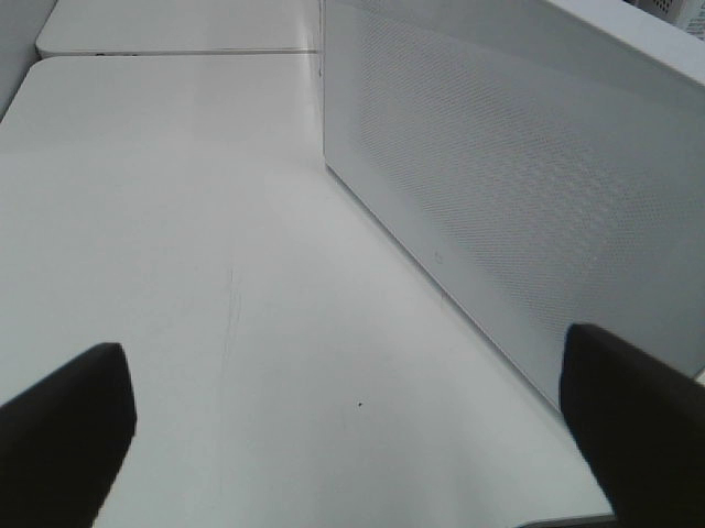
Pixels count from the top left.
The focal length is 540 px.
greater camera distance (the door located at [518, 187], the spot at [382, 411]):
spot at [382, 411]
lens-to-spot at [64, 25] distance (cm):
72.0
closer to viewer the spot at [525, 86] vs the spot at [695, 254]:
spot at [695, 254]
